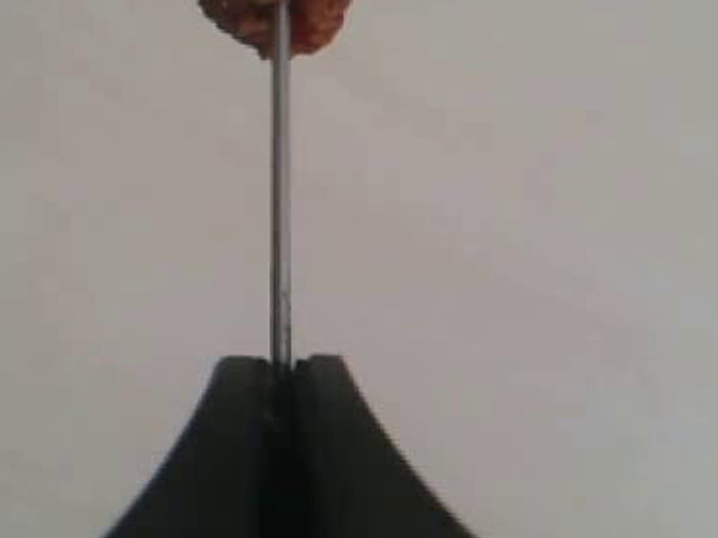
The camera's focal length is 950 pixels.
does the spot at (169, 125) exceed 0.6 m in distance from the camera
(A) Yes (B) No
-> B
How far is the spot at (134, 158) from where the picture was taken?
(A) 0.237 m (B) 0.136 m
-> A
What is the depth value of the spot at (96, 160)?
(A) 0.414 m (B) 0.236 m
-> B
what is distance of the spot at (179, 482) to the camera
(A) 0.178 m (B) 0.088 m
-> B
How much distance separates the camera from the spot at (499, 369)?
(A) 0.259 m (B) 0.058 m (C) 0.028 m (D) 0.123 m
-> A
